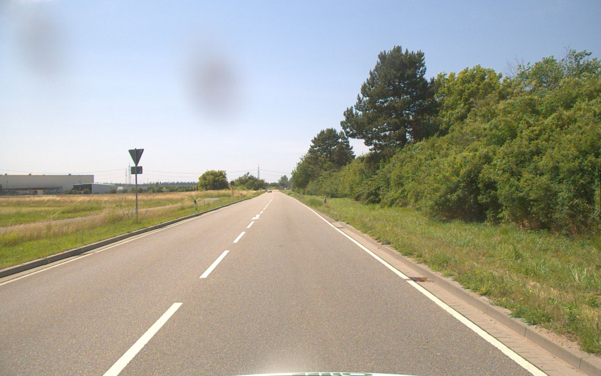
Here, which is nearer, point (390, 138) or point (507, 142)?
point (507, 142)

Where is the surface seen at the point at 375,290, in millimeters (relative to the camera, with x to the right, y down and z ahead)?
(1089, 1557, 7835)

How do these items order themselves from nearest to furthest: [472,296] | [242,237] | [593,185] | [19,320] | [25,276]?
[19,320]
[472,296]
[25,276]
[593,185]
[242,237]

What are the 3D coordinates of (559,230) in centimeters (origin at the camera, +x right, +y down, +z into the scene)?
(689, 118, 1370)

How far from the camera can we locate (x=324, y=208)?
34.8 m

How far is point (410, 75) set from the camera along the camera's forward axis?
4195 centimetres

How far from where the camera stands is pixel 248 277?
9.04 m

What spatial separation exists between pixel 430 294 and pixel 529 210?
972cm

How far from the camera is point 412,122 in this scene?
46445 mm

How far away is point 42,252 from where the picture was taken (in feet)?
41.7

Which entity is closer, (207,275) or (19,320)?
(19,320)

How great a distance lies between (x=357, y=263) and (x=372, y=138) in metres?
32.6

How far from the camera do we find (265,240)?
1546 cm

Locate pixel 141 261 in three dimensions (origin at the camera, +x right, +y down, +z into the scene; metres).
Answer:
(-3.79, 1.67, 11.64)

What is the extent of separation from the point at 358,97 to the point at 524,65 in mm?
19143

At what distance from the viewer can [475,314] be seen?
6.44 metres

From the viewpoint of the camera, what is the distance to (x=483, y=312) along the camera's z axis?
643 centimetres

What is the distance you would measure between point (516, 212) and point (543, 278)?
8.33 m

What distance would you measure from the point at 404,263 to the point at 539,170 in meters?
6.80

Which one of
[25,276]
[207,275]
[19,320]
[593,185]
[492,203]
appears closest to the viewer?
[19,320]

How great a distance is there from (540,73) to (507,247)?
16.6m

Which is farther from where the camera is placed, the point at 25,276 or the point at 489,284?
the point at 25,276

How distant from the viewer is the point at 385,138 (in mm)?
41052
